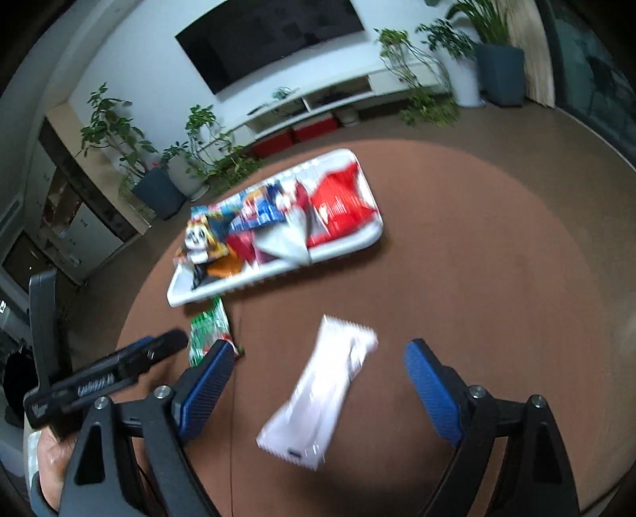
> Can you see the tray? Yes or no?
yes
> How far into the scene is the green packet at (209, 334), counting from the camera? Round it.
about 23 centimeters
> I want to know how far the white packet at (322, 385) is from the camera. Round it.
about 16 centimeters
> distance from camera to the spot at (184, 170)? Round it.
about 187 centimeters
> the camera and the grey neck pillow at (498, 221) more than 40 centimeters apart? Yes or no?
can't see any grey neck pillow
